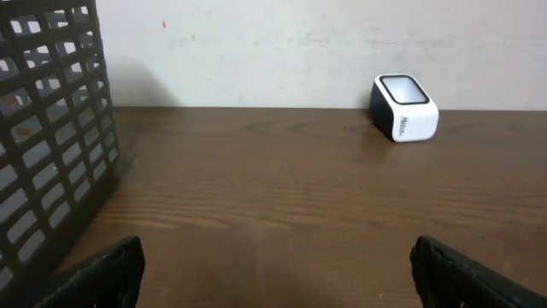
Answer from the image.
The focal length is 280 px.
| nearer of the point at column 304, row 287 and the point at column 122, row 189 | the point at column 304, row 287 |
| closest between the point at column 282, row 91 and the point at column 271, row 222 | the point at column 271, row 222 |
| measured distance the point at column 122, row 189 to the point at column 271, row 222 | 0.210m |
| the point at column 495, row 109 z-depth | 0.616m |
